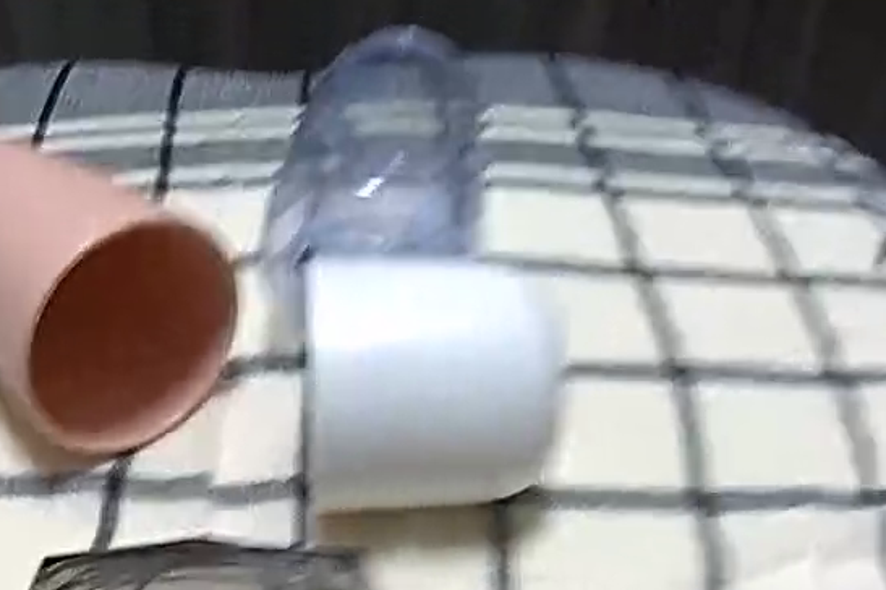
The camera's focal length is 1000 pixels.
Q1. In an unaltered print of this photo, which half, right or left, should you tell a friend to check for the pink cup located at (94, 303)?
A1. Left

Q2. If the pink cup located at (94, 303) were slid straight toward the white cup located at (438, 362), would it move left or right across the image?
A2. Right

